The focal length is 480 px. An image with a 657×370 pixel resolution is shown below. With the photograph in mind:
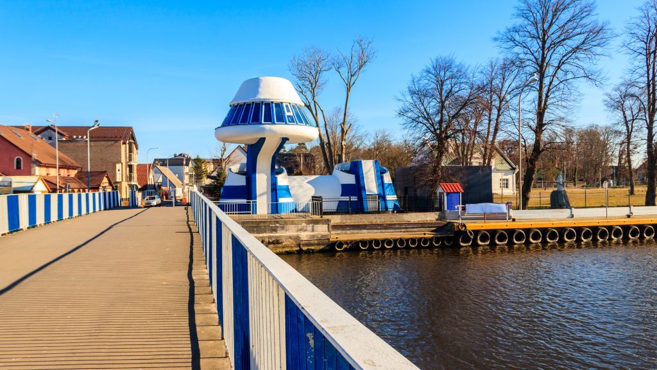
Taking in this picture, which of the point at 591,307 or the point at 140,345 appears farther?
the point at 591,307

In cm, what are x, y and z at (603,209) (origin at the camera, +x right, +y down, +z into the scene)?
(1966, 172, 3434)

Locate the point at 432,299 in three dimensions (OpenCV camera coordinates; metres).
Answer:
(3.62, 3.98, 16.80)

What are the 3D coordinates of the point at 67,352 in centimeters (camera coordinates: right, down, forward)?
(-279, 180, 514)

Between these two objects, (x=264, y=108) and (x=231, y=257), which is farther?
(x=264, y=108)

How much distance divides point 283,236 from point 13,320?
21.2 meters

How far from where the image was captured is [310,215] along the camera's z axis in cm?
2983

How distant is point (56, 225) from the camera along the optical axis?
68.5 ft

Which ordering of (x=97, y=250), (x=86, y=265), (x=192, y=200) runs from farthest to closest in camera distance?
(x=192, y=200)
(x=97, y=250)
(x=86, y=265)

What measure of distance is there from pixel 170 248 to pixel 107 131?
61.2m

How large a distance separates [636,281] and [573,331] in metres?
8.16

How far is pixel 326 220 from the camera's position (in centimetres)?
2838

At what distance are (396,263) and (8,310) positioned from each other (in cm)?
1936

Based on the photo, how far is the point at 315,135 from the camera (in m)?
34.9

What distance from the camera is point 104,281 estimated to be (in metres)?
8.80

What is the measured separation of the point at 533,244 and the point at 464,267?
9.79 metres

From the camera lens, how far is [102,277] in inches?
358

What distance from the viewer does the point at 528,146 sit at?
1630 inches

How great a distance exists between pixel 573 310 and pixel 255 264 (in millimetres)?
14550

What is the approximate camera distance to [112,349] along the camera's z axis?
5.25 meters

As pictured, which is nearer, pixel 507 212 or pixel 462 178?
pixel 507 212

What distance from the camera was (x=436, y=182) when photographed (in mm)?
38906

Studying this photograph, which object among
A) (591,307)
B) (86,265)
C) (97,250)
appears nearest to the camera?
(86,265)
